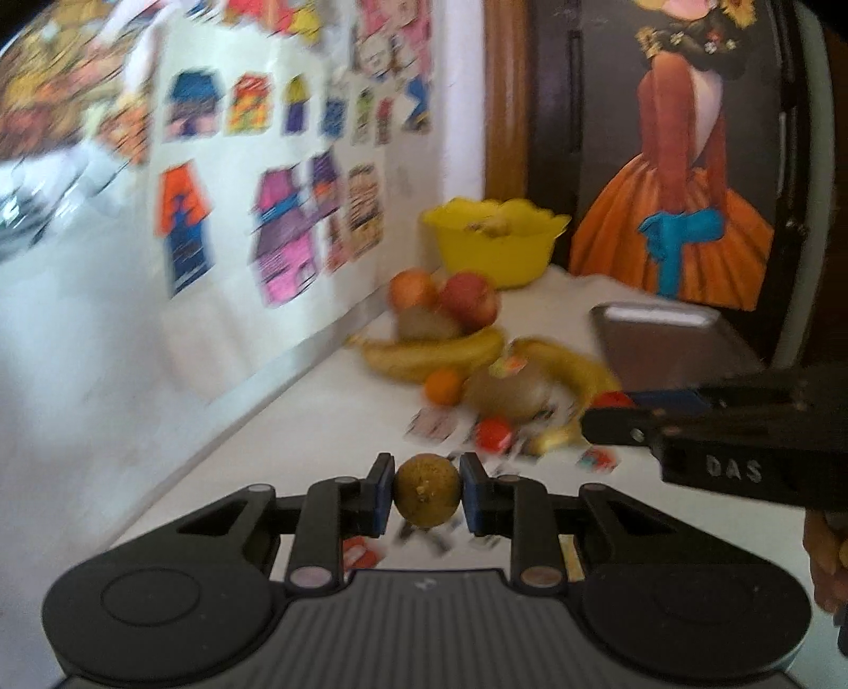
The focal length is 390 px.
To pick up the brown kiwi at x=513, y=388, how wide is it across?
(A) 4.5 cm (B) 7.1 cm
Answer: A
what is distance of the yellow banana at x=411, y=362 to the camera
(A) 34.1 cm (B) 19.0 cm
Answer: A
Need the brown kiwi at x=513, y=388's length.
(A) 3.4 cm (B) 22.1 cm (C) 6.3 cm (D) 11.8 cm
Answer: C
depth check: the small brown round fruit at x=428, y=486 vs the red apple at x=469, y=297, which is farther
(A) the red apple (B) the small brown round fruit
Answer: A
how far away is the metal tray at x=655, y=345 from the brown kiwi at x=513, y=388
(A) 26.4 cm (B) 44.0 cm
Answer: A
